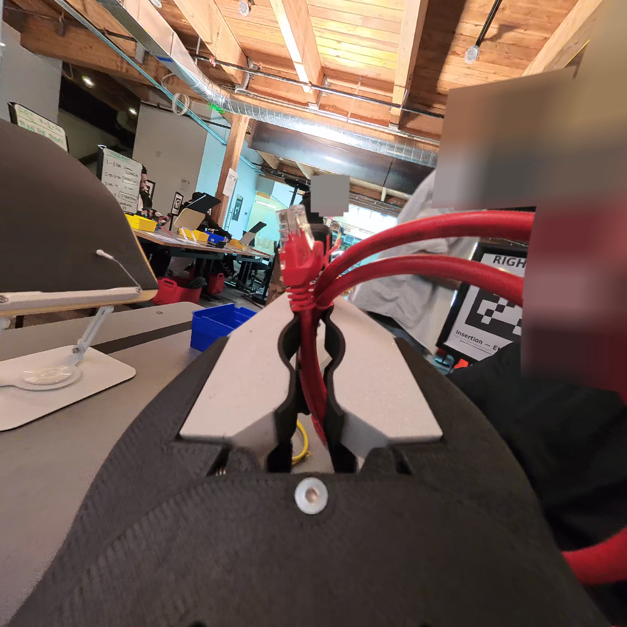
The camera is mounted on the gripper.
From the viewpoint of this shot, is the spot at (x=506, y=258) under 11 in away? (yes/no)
no
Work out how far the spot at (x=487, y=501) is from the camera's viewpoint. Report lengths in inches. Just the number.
2.0
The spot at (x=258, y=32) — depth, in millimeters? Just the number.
3408
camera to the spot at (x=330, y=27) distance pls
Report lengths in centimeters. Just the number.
296.9
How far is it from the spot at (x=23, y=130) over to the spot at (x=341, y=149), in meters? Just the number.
4.507
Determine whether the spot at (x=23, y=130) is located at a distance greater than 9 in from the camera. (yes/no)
yes
